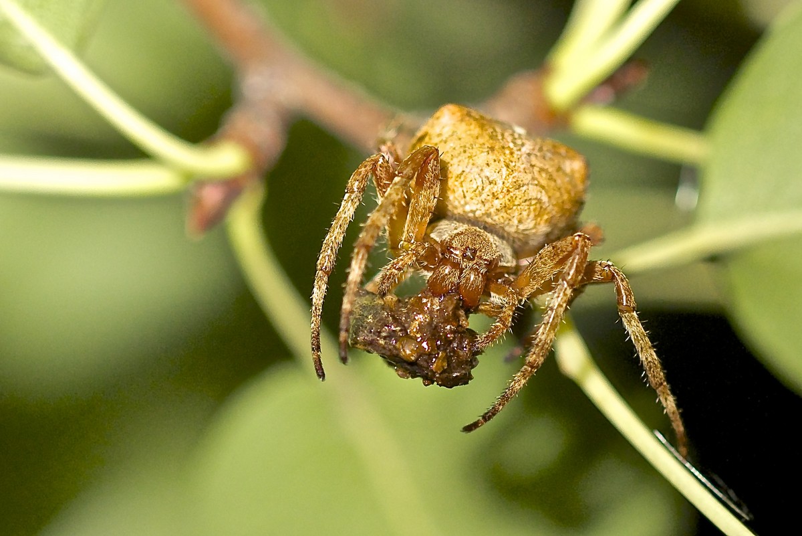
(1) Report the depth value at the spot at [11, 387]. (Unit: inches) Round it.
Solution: 3 inches
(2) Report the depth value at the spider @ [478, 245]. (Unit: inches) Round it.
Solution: 2 inches
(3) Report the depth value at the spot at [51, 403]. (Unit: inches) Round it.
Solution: 3 inches
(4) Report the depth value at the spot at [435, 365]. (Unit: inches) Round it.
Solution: 2 inches
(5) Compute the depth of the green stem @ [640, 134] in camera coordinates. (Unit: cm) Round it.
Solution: 7 centimetres
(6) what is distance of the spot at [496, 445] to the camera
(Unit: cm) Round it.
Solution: 7 centimetres
